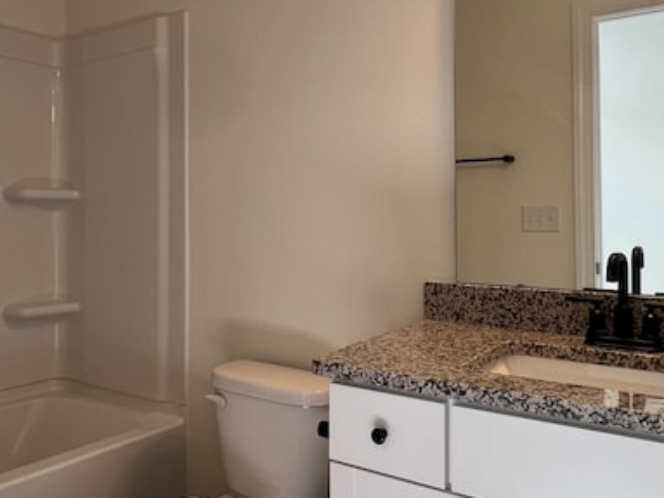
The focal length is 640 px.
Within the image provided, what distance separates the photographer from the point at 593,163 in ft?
5.38

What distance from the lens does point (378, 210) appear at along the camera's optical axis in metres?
1.91

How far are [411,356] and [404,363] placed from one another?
0.06 meters

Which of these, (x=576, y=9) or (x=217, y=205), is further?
(x=217, y=205)

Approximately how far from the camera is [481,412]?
1.16 metres

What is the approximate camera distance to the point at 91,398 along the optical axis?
2615 mm

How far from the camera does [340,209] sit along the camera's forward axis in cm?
198

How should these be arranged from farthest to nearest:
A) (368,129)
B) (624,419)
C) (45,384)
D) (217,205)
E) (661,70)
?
(45,384) → (217,205) → (368,129) → (661,70) → (624,419)

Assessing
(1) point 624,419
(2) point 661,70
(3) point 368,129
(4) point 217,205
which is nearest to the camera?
(1) point 624,419

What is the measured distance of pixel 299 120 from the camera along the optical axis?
6.72 feet

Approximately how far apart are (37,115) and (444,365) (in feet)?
7.11

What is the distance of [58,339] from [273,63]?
61.7 inches

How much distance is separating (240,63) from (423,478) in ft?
4.98

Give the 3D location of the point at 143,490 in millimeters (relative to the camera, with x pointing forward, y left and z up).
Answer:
(2193, 644, -813)

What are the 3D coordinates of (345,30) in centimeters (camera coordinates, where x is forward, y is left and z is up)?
(194, -4, 68)

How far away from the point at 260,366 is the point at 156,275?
0.67 meters

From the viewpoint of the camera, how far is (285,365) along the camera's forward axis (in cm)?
211

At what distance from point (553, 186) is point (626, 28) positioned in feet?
1.39

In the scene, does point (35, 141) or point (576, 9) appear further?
point (35, 141)

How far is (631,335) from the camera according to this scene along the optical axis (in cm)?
146

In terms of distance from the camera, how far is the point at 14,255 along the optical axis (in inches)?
102

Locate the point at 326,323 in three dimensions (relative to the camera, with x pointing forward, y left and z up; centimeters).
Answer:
(203, 2, -23)

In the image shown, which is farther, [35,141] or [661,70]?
[35,141]
